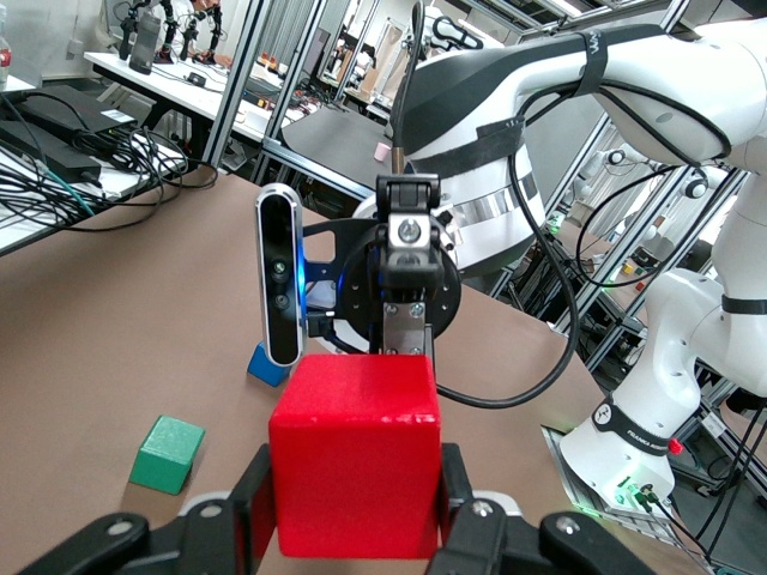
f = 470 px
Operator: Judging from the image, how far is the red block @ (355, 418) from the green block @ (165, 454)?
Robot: 402 mm
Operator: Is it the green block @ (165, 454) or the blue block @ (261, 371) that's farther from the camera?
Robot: The blue block
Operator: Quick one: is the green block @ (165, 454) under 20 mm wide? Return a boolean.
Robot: False
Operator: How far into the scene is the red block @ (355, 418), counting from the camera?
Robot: 134 mm
